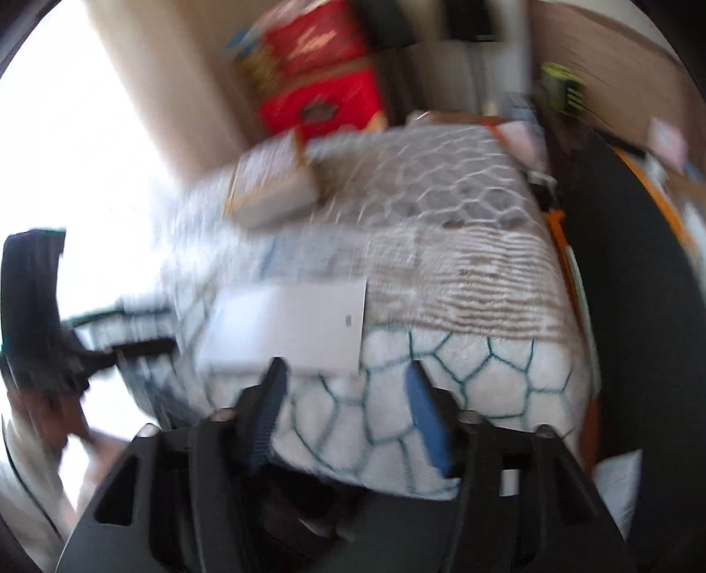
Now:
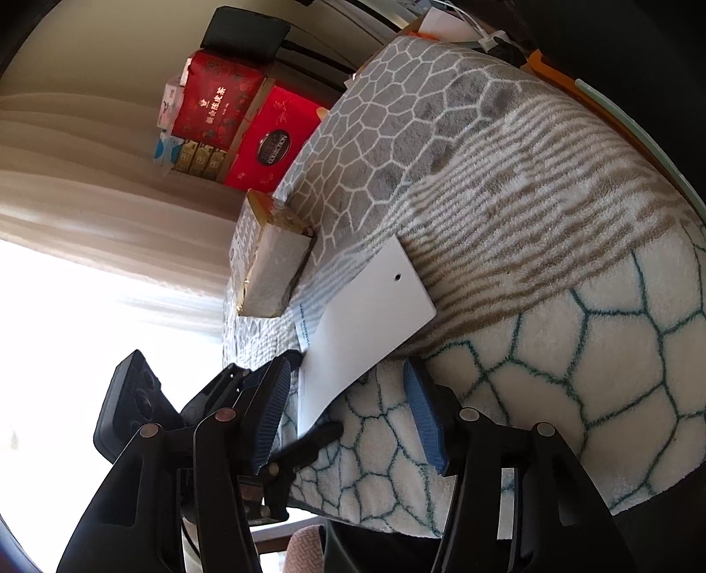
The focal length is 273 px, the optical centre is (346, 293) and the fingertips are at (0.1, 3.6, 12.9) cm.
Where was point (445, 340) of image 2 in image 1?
[393, 323]
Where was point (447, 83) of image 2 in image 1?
[490, 186]
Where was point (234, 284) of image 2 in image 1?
[232, 188]
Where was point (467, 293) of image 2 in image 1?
[422, 303]
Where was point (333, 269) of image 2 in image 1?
[325, 237]
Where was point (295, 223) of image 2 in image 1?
[315, 182]
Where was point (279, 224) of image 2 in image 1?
[306, 176]
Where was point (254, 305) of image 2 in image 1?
[239, 212]
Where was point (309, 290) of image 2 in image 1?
[292, 237]
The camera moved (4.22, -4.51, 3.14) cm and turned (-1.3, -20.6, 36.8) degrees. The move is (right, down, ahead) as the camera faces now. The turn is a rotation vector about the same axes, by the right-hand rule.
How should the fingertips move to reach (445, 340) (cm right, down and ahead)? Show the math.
Same point in image 1: (393, 323)
Lens distortion: small
Without the rotation = (393, 323) rotated by (1.3, 20.6, -36.8) degrees = (507, 248)
Shift in y = 248 - 340 = -92 px
Pixels from centre = 248 - 293 = -45 px
Depth = (focal length × move down - pixels from centre × move ahead) / shift = (273 × (-4.51) - (-45) × 3.14) / (-92) = (-1231.23 - (-141.3)) / (-92) = -1089.93 / (-92) = 11.8 cm
Right of the camera ≈ 4.6 cm
Down from the camera ≈ 2.2 cm
From the fingertips = (right, down, depth) - fingertips = (4.6, 2.2, 11.8) - (0.1, 3.6, 12.9) = (4.5, -1.4, -1.1) cm
Is that point where the fingertips would close? maybe
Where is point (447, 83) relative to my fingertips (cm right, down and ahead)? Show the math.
Same point in image 1: (490, 186)
Lens distortion: too large to triangulate
Estimated depth ≈ 13.7 cm
Right of the camera ≈ 7.0 cm
Down from the camera ≈ -14.5 cm
From the fingertips = (right, down, depth) - fingertips = (7.0, -14.5, 13.7) - (0.1, 3.6, 12.9) = (6.9, -18.1, 0.8) cm
Is that point where the fingertips would close? no
